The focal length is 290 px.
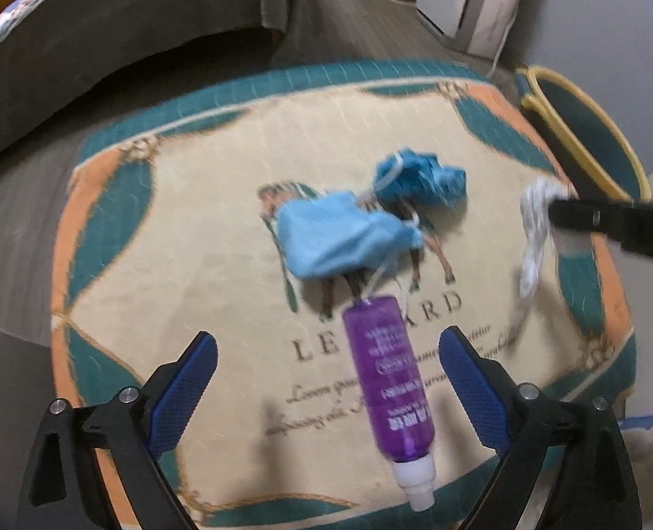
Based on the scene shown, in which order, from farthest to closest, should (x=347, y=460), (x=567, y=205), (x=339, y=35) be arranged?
(x=339, y=35) > (x=347, y=460) > (x=567, y=205)

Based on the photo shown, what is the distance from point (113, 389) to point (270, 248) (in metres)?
0.151

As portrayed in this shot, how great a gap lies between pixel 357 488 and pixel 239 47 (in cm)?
102.3

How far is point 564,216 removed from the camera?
11.6 cm

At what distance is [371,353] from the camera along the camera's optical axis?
13.8cm

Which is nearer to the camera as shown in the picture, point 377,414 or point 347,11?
point 377,414

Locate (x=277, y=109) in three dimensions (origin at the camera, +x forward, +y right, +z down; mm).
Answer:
(235, -45, -141)

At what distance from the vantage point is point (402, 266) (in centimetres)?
18.7

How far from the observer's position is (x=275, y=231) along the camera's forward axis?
0.195m

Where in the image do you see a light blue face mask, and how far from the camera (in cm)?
(337, 239), 16.0 cm

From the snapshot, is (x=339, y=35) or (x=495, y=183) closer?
(x=495, y=183)

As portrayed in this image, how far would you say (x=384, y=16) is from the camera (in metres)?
0.851

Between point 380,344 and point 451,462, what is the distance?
0.306ft

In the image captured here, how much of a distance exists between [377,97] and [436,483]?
0.315 metres

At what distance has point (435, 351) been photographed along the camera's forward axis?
16.5 cm

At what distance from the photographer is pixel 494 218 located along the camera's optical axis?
0.200m

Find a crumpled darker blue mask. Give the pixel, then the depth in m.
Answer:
(422, 178), 0.171 m

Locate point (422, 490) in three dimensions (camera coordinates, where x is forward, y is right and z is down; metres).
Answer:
(0.113, 0.050, 0.120)

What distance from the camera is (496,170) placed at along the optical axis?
21.7cm

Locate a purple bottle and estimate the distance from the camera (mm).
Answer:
(390, 390), 129 mm
